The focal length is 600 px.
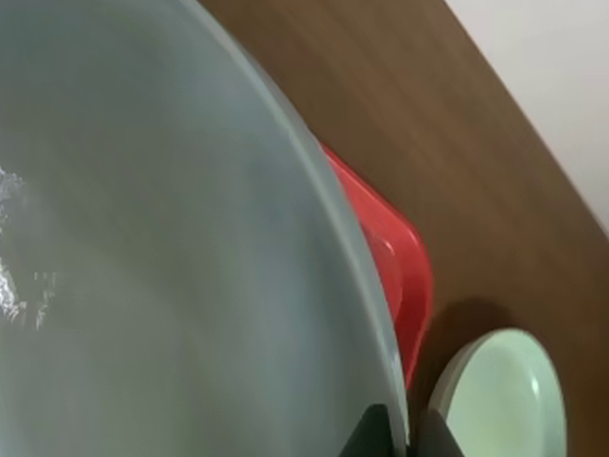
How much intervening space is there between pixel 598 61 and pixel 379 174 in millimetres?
234

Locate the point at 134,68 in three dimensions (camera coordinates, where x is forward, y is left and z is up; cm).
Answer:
(11.4, 3.0, 2.9)

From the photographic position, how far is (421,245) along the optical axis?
0.401 meters

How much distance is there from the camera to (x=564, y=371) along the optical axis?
1.818 ft

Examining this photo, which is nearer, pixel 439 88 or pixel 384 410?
pixel 384 410

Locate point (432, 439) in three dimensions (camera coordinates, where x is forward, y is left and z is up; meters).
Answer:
(0.077, -0.017, -0.028)

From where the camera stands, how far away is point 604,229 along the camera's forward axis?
2.147 ft

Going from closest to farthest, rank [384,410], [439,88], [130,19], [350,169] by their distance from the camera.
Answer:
1. [384,410]
2. [130,19]
3. [350,169]
4. [439,88]

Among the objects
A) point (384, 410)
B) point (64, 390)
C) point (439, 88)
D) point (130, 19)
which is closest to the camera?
point (384, 410)

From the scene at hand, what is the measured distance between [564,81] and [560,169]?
120mm

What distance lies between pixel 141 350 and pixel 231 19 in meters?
0.261

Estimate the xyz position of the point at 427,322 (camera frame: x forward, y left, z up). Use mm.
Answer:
(409, -86, -66)

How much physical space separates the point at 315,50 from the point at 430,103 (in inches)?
4.72

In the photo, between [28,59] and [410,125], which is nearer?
[28,59]

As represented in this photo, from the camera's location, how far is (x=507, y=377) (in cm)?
45.5

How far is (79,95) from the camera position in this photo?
0.122 m

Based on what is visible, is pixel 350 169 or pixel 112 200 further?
pixel 350 169

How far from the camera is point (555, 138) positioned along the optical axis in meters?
0.569

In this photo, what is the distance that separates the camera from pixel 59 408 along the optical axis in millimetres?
136

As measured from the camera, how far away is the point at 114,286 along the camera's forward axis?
0.127 metres

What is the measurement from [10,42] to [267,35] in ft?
0.817

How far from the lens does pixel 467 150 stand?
0.484 meters

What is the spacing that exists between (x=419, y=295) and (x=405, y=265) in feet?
0.075
